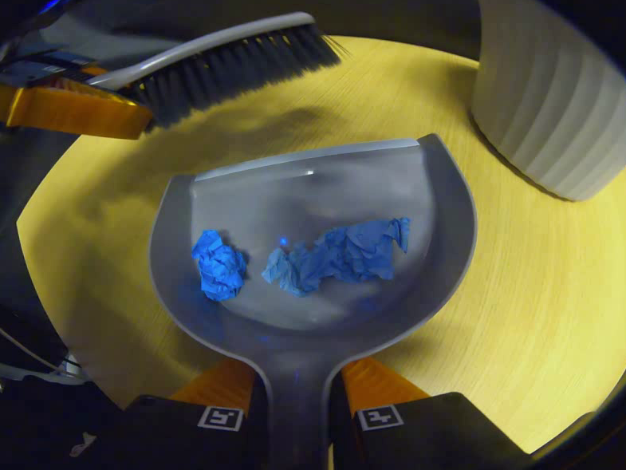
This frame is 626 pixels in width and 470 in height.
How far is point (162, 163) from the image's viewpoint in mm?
248

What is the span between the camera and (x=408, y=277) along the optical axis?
14.5cm

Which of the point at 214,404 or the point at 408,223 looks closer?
the point at 214,404

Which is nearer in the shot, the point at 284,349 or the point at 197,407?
the point at 197,407

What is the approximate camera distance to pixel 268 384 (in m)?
0.090

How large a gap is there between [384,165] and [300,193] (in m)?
0.065

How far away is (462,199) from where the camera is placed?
124 millimetres

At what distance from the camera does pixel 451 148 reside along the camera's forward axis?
0.665 feet

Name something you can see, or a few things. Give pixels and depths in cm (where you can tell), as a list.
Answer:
- smaller ball (218, 263): 15.7 cm
- black bristles (237, 72)
- longer wad (340, 255): 15.4 cm

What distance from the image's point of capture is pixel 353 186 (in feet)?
0.563

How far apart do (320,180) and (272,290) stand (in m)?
0.090

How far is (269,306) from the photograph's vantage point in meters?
0.152

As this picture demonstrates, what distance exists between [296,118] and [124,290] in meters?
0.261

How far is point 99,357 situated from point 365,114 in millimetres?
389

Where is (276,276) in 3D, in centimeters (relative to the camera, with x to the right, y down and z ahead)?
(-2.3, 2.9, 15.6)

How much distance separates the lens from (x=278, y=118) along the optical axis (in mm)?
250

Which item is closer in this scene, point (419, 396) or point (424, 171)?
point (419, 396)

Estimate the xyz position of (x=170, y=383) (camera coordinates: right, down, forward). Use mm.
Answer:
(-105, 129, 140)
